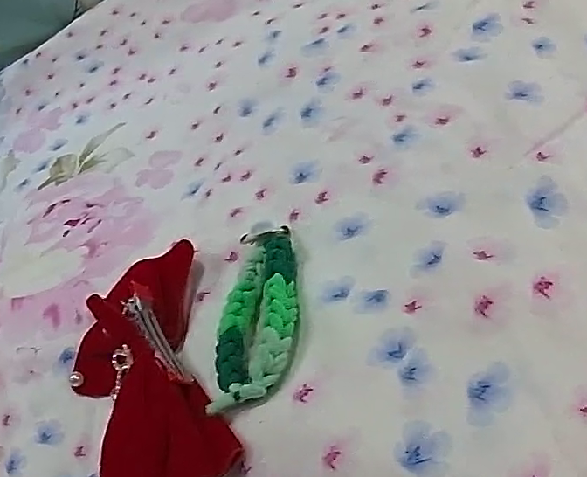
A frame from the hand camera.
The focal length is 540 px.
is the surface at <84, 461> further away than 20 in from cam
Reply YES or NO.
NO.

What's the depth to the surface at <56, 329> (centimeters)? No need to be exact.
27 cm.

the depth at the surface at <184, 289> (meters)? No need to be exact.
0.24 m.

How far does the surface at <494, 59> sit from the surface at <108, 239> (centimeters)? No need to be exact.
24 cm.

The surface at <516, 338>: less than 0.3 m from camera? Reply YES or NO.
YES.

